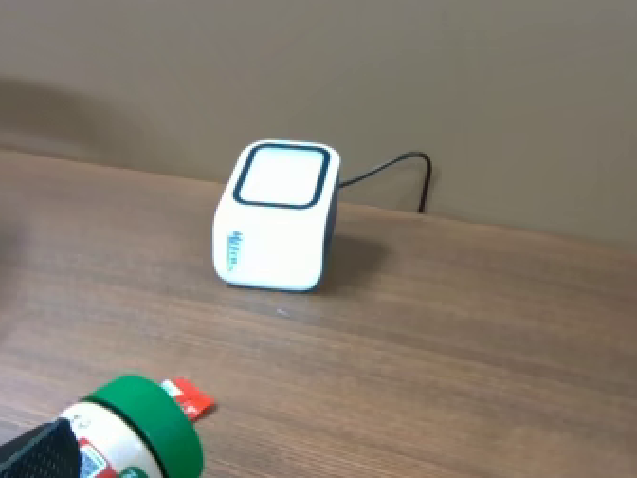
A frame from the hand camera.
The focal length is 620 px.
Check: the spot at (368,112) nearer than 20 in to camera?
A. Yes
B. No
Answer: B.
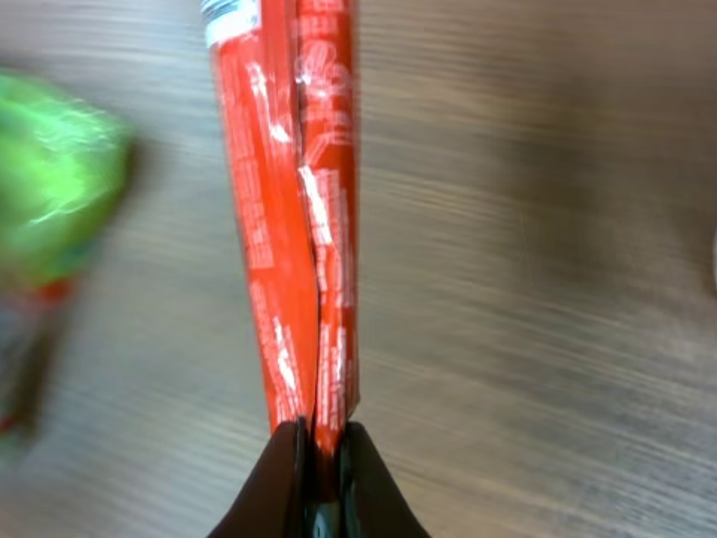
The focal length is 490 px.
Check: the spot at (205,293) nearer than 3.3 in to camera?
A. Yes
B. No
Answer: B.
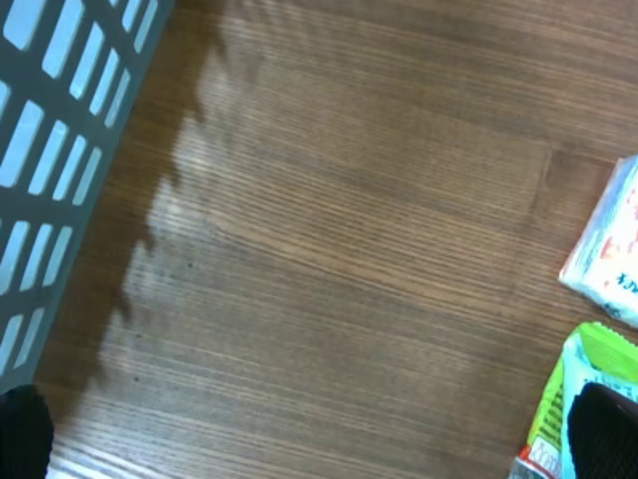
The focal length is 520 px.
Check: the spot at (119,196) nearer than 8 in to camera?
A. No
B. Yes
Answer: A.
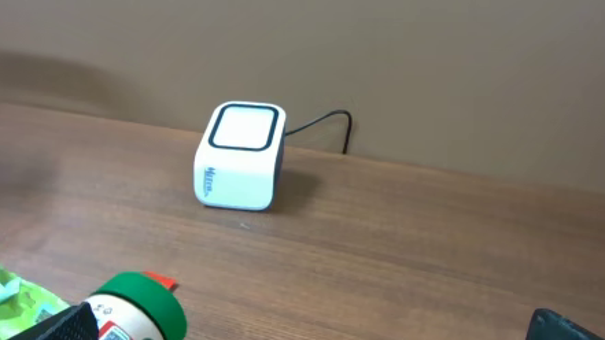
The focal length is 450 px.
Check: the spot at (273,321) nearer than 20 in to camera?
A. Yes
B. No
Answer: A.
